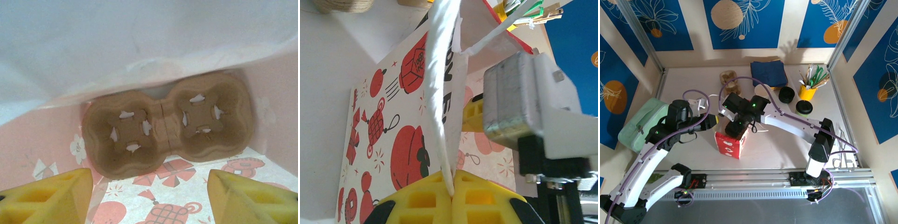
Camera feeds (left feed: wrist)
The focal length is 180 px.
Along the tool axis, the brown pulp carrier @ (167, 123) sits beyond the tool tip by 5.1 inches.
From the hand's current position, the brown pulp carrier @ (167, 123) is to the right.
